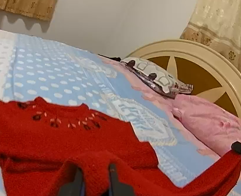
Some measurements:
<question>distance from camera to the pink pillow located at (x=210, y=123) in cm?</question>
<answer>Around 88.0 cm.</answer>
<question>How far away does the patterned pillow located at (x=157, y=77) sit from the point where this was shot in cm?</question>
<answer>Around 136.0 cm.</answer>
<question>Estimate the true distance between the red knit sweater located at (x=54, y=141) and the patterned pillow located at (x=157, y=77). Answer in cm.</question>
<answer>Around 112.0 cm.</answer>
